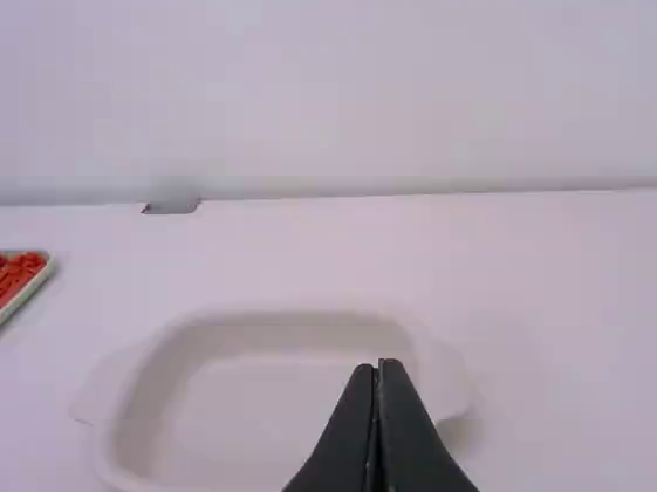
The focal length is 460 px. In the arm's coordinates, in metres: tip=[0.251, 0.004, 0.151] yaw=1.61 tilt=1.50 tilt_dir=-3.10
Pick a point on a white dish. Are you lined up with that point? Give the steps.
White dish: pixel (214, 407)
Spot straight below the gripper: below the picture
Gap right in the picture ≈ -0.115 m
Gap up in the picture ≈ 0.143 m
Picture right, in the arm's axes = (cos(yaw), sin(yaw)) = (cos(1.61), sin(1.61)) = (-0.039, 0.999)
Picture up, in the arm's axes = (-sin(yaw), cos(yaw)) = (-0.999, -0.039)
Move = gap right × picture right + gap up × picture up = -0.115 × (-0.039, 0.999) + 0.143 × (-0.999, -0.039) = (-0.138, -0.120) m
Target = tip + move = (0.251, 0.004) + (-0.138, -0.120) = (0.113, -0.116) m
Distance to move = √((-0.138)² + (-0.120)²) = 0.183 m
Lined up (within 0.02 m)? 0.183 ≥ 0.02, so no
